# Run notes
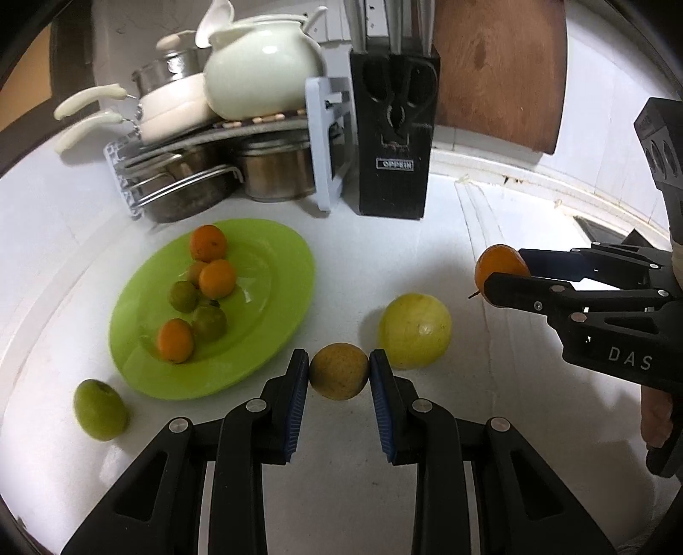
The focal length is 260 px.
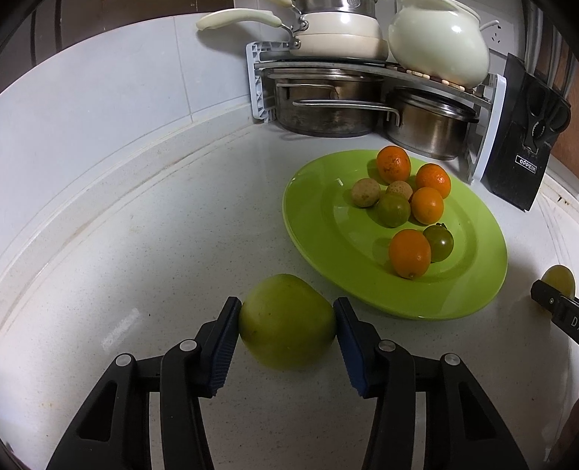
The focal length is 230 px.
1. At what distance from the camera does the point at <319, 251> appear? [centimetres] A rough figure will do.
15 centimetres
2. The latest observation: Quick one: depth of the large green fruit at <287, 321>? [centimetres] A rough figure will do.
9 centimetres
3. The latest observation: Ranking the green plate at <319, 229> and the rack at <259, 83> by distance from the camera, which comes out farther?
the rack
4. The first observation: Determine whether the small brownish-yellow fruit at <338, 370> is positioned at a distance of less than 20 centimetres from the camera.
yes
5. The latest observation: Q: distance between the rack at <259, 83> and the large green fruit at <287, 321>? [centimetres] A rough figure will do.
40 centimetres
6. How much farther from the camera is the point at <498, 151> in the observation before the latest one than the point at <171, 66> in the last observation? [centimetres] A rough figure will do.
12 centimetres
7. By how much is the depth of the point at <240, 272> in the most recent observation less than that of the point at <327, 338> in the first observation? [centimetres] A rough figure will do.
3 centimetres
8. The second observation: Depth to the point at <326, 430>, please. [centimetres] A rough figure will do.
9 centimetres
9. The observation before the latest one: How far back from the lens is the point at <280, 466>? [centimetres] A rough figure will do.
13 centimetres
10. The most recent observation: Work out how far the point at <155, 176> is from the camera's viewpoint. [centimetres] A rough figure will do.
29 centimetres
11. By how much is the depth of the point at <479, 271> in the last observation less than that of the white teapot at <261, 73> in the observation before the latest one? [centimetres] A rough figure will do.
6 centimetres
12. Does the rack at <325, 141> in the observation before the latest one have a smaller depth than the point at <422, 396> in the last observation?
no
